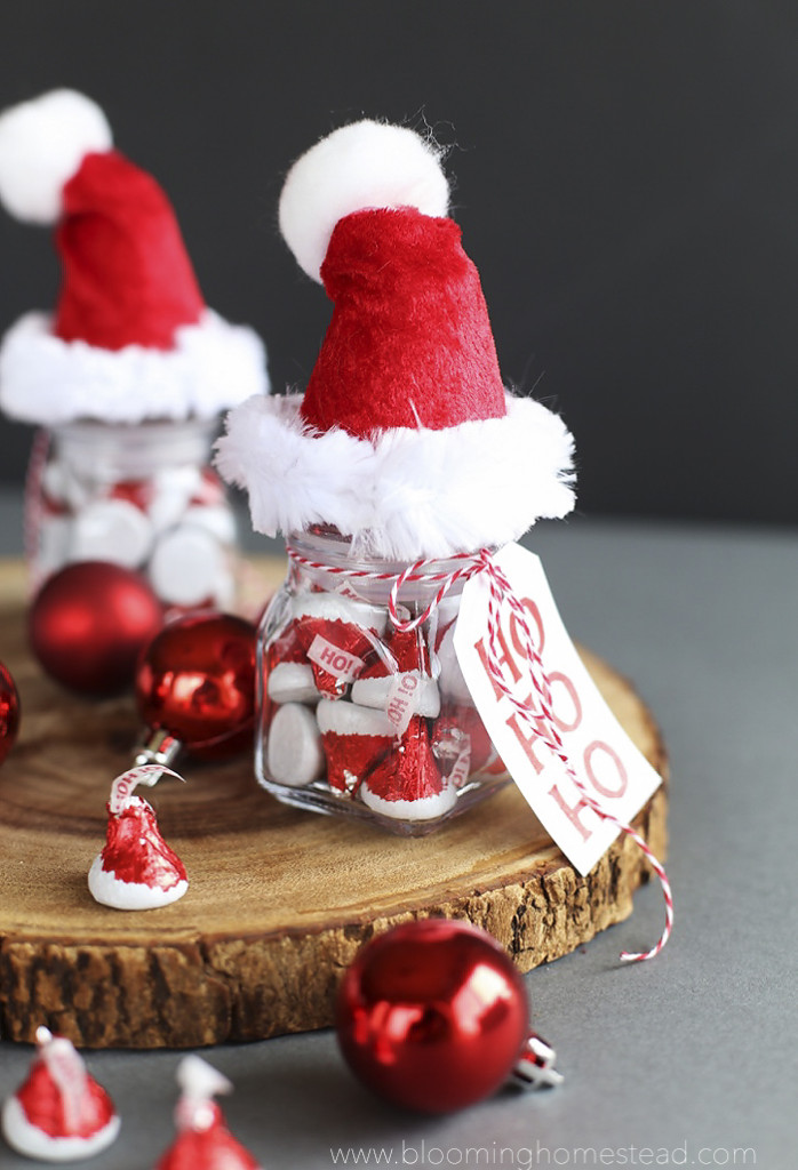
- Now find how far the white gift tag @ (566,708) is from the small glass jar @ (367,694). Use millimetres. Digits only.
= 55
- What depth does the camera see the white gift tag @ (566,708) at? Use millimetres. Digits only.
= 502
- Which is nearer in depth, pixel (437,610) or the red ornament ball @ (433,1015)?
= red ornament ball @ (433,1015)
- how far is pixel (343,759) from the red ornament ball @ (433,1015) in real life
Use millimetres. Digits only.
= 84
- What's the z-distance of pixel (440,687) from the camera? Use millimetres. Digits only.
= 479
